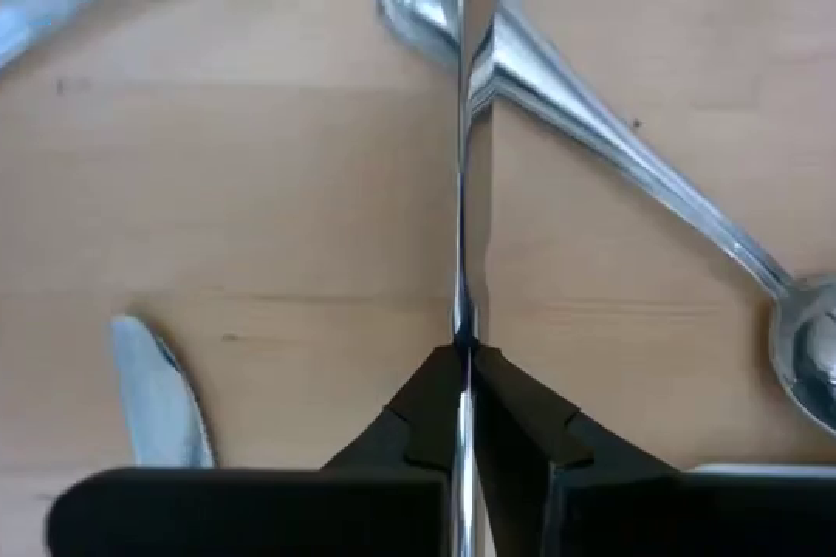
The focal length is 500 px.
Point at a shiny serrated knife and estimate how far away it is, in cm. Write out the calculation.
Position in the image: (166, 423)
Endpoints: (123, 401), (189, 385)
Apparent size = √((189 - 123)² + (401 - 385)²) = 68 px
Physical size ≈ 1.7 cm
Distance = focal length · physical size / apparent size = 500 · 1.7 / 68 = 12.5 cm
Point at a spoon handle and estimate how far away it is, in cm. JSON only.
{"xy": [541, 84], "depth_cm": 11.2}
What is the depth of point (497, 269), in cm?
12.3
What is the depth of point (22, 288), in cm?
11.7
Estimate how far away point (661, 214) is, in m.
0.122
